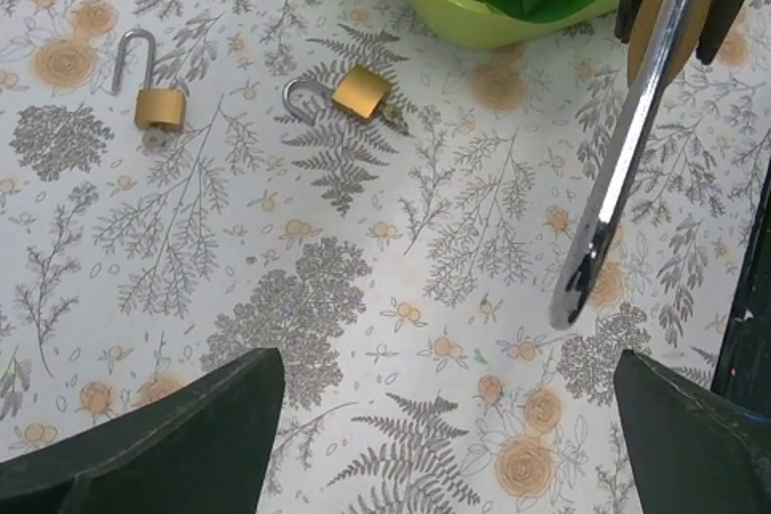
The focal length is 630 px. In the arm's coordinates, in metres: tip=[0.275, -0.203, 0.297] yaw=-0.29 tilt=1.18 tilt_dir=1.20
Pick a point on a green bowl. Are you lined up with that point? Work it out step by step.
Green bowl: at (465, 21)
Where the gripper would land, going straight down: (377, 438)
Offset right in the image ≈ 0.045 m
Offset up in the image ≈ 0.280 m
Image right, in the arm's axes = (cos(yaw), sin(yaw)) = (cos(-0.29), sin(-0.29)) = (0.958, -0.286)
Image up, in the arm's axes = (-sin(yaw), cos(yaw)) = (0.286, 0.958)
Move = offset right · image right + offset up · image up = 0.045 · (0.958, -0.286) + 0.280 · (0.286, 0.958) = (0.123, 0.255) m
New position = tip + move = (0.275, -0.203) + (0.123, 0.255) = (0.398, 0.052) m
Length of the move = √(0.123² + 0.255²) = 0.283 m
Lined up (within 0.02 m)? 0.283 ≥ 0.02, so no
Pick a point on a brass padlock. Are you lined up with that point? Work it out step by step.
Brass padlock: at (363, 91)
Where the gripper would land, going straight down: (377, 438)
Offset right in the image ≈ -0.022 m
Offset up in the image ≈ 0.246 m
Image right, in the arm's axes = (cos(yaw), sin(yaw)) = (cos(-0.29), sin(-0.29)) = (0.958, -0.286)
Image up, in the arm's axes = (-sin(yaw), cos(yaw)) = (0.286, 0.958)
Move = offset right · image right + offset up · image up = -0.022 · (0.958, -0.286) + 0.246 · (0.286, 0.958) = (0.049, 0.242) m
New position = tip + move = (0.275, -0.203) + (0.049, 0.242) = (0.324, 0.039) m
Length of the move = √(0.049² + 0.242²) = 0.247 m
Lined up (within 0.02 m)? 0.247 ≥ 0.02, so no
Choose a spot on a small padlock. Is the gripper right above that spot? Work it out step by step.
Small padlock: at (160, 107)
Where the gripper would land, going straight down: (377, 438)
Offset right in the image ≈ -0.160 m
Offset up in the image ≈ 0.216 m
Image right, in the arm's axes = (cos(yaw), sin(yaw)) = (cos(-0.29), sin(-0.29)) = (0.958, -0.286)
Image up, in the arm's axes = (-sin(yaw), cos(yaw)) = (0.286, 0.958)
Move = offset right · image right + offset up · image up = -0.160 · (0.958, -0.286) + 0.216 · (0.286, 0.958) = (-0.092, 0.253) m
New position = tip + move = (0.275, -0.203) + (-0.092, 0.253) = (0.183, 0.050) m
Length of the move = √((-0.092)² + 0.253²) = 0.269 m
Lined up (within 0.02 m)? 0.269 ≥ 0.02, so no
